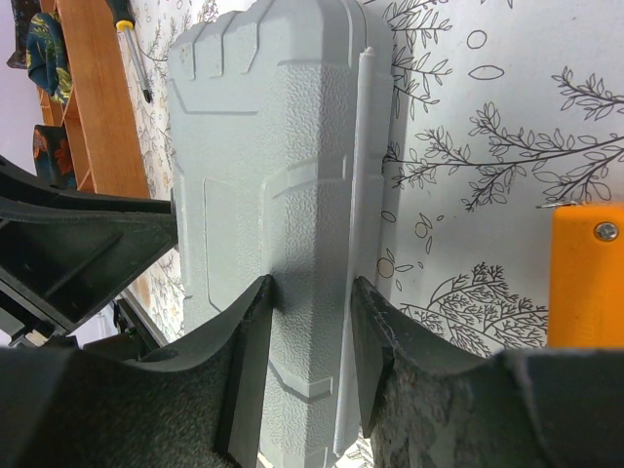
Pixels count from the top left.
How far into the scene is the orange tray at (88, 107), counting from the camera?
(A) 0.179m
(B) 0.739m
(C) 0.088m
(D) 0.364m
(D) 0.364m
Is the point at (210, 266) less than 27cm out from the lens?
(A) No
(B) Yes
(B) Yes
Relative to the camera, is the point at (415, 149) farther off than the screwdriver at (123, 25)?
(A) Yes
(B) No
(B) No
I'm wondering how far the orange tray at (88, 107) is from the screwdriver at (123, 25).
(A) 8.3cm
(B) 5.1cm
(A) 8.3cm
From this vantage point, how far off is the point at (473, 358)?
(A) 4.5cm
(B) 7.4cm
(B) 7.4cm
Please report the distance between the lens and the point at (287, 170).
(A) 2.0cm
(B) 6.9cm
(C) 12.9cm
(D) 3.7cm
(C) 12.9cm
